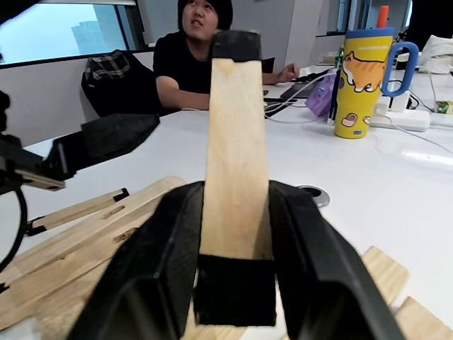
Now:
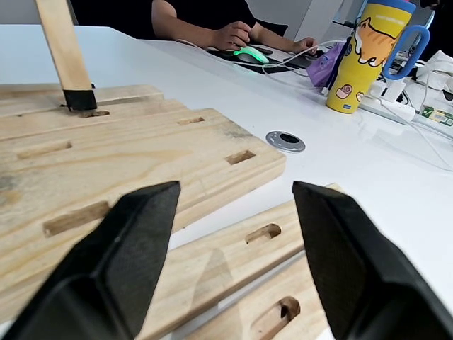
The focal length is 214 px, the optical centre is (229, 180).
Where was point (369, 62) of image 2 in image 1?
[366, 89]
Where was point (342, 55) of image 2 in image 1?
[336, 88]
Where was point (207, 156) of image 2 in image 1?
hidden
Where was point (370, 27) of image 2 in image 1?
[356, 60]
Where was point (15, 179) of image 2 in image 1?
hidden
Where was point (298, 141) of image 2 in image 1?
[320, 193]
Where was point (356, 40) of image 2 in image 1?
[346, 73]
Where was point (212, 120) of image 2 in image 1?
hidden
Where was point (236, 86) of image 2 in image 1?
hidden
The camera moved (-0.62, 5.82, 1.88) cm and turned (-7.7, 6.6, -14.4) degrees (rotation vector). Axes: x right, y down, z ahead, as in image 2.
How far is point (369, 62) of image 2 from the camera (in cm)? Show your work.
Same point in image 1: (366, 89)
Lens distortion: small
Without the rotation = (366, 89) rotated by (7.7, -6.6, 14.4) degrees = (361, 96)
Shift in y = 96 - 62 = 34 px
Pixels from centre = 96 - 180 = -84 px
Depth = (focal length * move down - pixels from centre * move ahead) / shift = (214 * 5.82 - (-84) * 1.88) / 34 = (1245.48 - (-157.92)) / 34 = 1403.4 / 34 = 41.3 cm
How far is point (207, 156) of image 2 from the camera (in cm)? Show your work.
Same point in image 1: hidden, so can't triangulate
Depth by eye ≈ 20.4 cm
